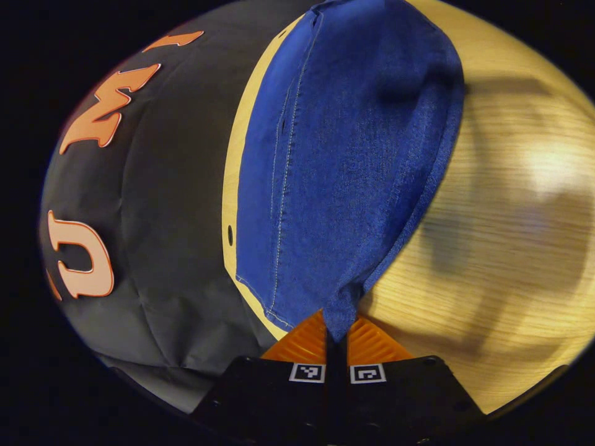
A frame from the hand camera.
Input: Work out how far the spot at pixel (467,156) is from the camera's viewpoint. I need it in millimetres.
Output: 64 mm
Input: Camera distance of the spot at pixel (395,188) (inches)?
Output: 3.7 in
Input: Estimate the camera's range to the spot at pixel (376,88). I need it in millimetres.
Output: 94 mm
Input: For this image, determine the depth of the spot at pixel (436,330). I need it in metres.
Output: 0.080 m
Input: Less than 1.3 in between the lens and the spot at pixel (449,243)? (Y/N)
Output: N
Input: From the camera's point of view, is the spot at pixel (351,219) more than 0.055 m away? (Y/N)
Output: Y
